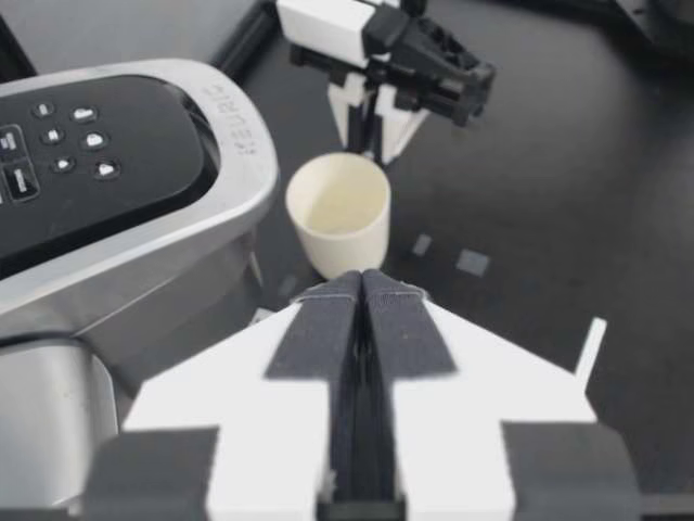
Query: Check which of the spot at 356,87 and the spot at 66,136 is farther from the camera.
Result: spot at 356,87
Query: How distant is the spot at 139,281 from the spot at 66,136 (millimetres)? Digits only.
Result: 64
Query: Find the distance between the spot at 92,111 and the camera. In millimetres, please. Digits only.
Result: 265
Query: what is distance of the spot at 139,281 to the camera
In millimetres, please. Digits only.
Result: 244
